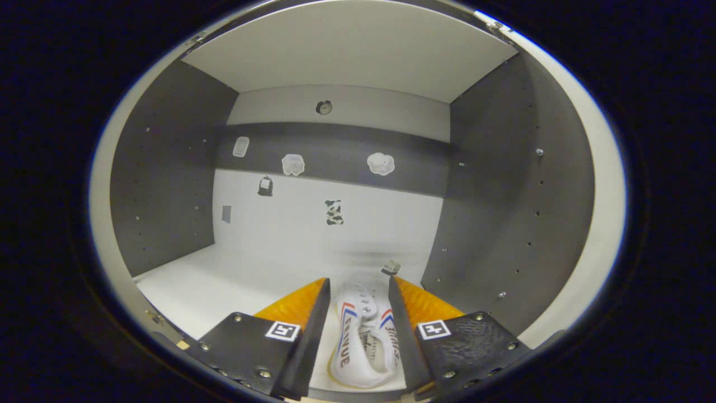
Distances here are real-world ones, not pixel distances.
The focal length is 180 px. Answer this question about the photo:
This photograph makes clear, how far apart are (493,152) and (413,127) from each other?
17.5cm

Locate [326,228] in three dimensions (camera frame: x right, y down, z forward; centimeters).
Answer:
(-6.2, 5.1, 34.3)

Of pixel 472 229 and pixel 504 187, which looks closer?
pixel 504 187

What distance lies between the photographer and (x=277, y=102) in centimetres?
29.0

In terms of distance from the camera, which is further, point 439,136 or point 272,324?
point 439,136

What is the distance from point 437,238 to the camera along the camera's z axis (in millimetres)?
322

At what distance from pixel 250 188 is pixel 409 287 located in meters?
0.345

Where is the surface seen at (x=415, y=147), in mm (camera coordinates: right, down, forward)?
(109, -125, 313)

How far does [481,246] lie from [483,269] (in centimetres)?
3.4

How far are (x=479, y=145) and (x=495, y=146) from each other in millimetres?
39

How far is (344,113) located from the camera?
0.301 m

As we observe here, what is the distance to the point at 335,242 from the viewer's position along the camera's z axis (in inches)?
13.69

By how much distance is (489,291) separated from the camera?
0.145 m

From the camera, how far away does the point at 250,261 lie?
0.332 meters

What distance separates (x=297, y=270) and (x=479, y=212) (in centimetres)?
35.5

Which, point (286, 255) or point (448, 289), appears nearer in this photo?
point (448, 289)

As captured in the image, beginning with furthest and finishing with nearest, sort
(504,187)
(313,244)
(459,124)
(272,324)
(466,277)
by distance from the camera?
(313,244) → (459,124) → (466,277) → (504,187) → (272,324)

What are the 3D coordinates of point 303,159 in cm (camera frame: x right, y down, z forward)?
(-10.3, -9.7, 31.5)

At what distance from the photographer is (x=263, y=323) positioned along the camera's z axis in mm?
63

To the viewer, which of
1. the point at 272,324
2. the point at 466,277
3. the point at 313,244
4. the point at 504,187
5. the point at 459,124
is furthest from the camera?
the point at 313,244

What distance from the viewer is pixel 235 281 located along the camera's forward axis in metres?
0.237

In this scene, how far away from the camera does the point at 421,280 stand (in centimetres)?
34.5

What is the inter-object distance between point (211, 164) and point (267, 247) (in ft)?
0.835
